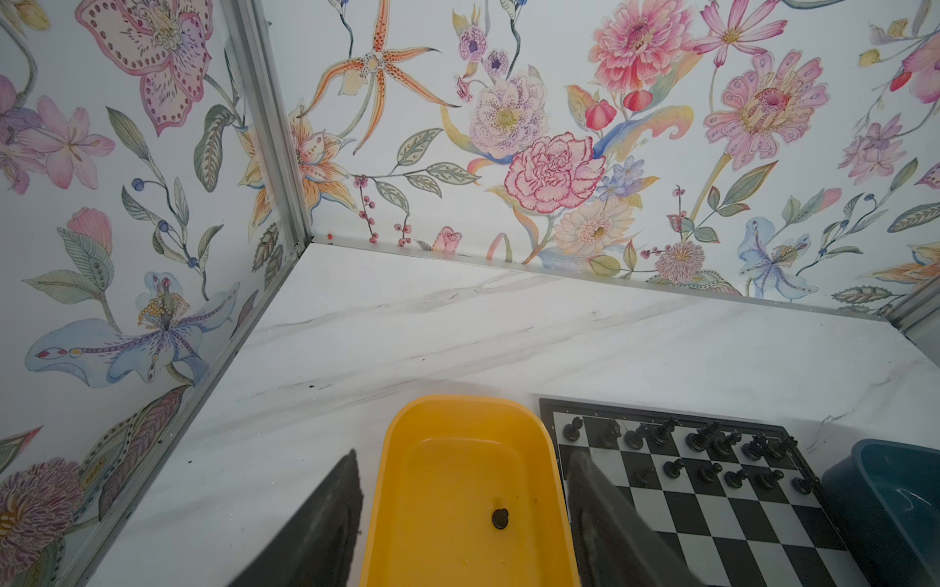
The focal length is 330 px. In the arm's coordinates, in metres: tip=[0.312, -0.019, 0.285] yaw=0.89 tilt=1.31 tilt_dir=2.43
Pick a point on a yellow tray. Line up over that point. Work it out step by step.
Yellow tray: pixel (402, 458)
Where the gripper would land: below the image
Error right in the image ≈ -0.032 m
Error up in the image ≈ 0.111 m
Image right, in the arm's axes = (cos(yaw), sin(yaw)) = (cos(0.89), sin(0.89)) = (0.629, 0.777)
Image up, in the arm's axes = (-sin(yaw), cos(yaw)) = (-0.777, 0.629)
Move = error right × image right + error up × image up = -0.032 × (0.629, 0.777) + 0.111 × (-0.777, 0.629) = (-0.106, 0.045) m
New position = tip + move = (0.312, -0.019) + (-0.106, 0.045) = (0.206, 0.026) m
Distance to move = √((-0.106)² + 0.045²) = 0.115 m
Lined up to begin with (within 0.02 m)? 0.115 ≥ 0.02, so no
